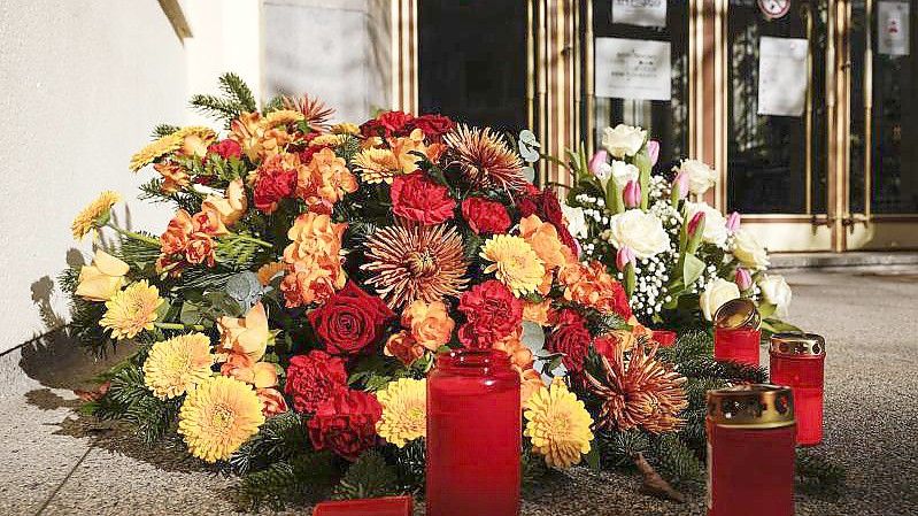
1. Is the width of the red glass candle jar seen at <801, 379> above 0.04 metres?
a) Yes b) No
a
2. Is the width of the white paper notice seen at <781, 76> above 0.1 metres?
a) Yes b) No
a
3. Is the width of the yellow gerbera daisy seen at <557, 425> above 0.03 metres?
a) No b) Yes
b
